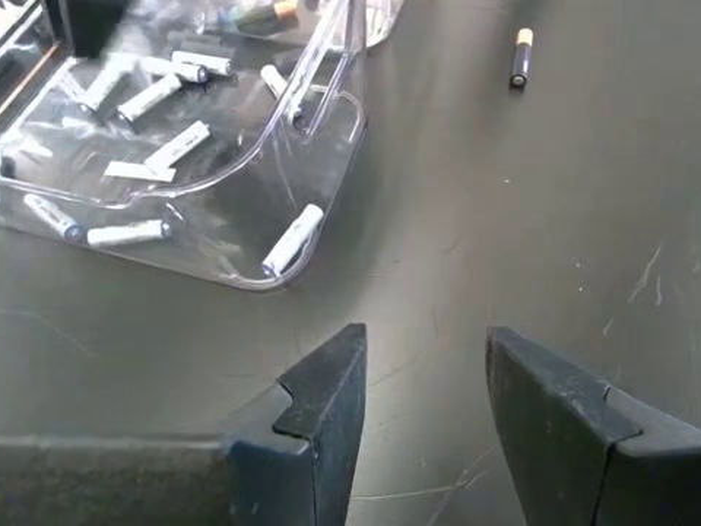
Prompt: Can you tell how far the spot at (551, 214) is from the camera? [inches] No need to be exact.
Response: ~10 in.

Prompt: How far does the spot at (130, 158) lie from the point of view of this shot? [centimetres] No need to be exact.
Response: ~31 cm.

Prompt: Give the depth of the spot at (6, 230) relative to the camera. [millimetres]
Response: ~302 mm.

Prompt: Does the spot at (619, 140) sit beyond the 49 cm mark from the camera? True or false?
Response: False.

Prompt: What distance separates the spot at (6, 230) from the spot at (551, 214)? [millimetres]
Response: ~325 mm.

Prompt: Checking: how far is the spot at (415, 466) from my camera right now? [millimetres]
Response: ~209 mm.

